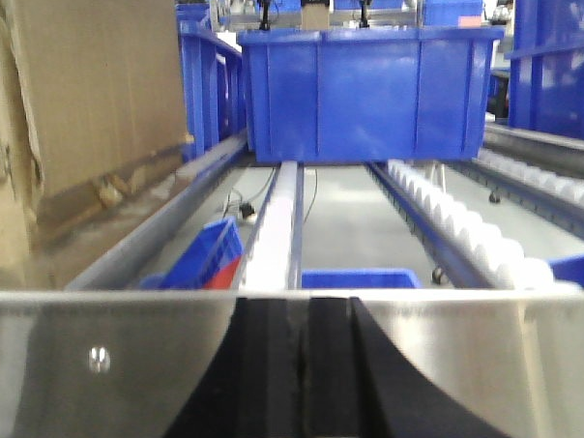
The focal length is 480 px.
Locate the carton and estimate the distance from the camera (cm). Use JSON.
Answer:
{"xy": [90, 100], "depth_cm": 31.5}

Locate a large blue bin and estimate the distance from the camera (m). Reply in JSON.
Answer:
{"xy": [365, 89], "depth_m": 0.654}

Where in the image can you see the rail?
[275,237]

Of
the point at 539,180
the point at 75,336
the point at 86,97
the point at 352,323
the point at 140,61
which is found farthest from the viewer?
the point at 539,180

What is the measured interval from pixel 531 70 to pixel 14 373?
3.336 feet

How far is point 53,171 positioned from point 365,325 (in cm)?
23.2

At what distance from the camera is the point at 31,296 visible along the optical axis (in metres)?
0.196

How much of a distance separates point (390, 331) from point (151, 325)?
0.093 meters

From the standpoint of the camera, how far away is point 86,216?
0.314 meters

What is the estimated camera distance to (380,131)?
67.2 centimetres

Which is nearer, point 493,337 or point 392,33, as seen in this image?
point 493,337

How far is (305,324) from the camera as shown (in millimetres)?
110

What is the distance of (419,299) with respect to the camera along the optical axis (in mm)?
190

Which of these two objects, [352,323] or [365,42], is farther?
[365,42]

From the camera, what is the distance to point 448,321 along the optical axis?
0.187 meters

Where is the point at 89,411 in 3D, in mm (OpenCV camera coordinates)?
(-72, 68, 174)

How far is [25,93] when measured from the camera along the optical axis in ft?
0.802

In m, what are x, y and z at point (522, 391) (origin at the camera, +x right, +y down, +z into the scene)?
(0.086, 0.064, 0.182)

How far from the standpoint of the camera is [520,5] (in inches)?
37.27

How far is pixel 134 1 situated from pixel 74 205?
207mm
